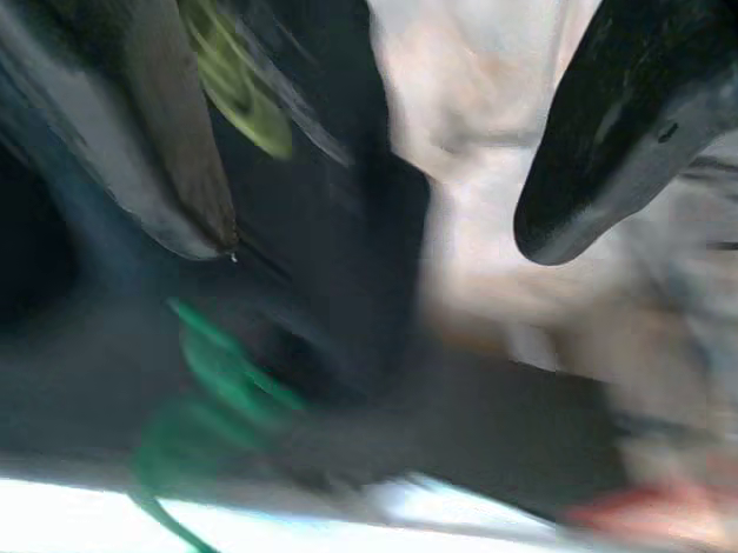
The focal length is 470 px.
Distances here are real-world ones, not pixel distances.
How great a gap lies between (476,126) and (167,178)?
89.7 centimetres

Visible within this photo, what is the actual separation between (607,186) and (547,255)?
0.088 ft

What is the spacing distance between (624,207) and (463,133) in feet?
2.882

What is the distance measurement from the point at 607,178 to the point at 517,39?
0.865 metres

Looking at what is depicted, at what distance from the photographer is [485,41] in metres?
0.809

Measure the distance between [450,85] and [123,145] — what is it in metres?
0.872

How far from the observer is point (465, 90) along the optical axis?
2.801ft

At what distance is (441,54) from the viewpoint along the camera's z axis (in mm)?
820

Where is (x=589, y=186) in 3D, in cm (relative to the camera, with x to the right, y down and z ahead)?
(3.5, -1.4, 7.3)

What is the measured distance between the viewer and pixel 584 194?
0.075 meters

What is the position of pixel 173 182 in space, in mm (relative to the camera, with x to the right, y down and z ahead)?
(-30, -14, 71)

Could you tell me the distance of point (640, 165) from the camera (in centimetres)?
6.6

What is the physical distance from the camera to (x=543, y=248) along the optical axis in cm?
9.4

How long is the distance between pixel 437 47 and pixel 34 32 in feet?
2.799

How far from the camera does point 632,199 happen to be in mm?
72

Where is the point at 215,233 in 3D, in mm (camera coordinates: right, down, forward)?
(-29, -8, 88)

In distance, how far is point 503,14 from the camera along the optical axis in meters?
0.785

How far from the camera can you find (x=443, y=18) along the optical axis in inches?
30.99
